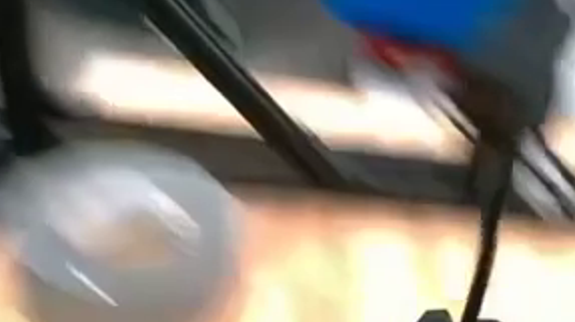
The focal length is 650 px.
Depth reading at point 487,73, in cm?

Roughly 46.1 cm from the viewpoint.

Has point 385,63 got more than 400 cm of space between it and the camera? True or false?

False.

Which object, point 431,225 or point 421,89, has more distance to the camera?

Point 421,89 is deeper.

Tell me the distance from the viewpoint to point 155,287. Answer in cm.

37.9 cm from the camera.

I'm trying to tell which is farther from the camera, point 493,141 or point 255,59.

Point 255,59 is deeper.

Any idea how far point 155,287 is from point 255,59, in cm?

Around 213.1 cm.

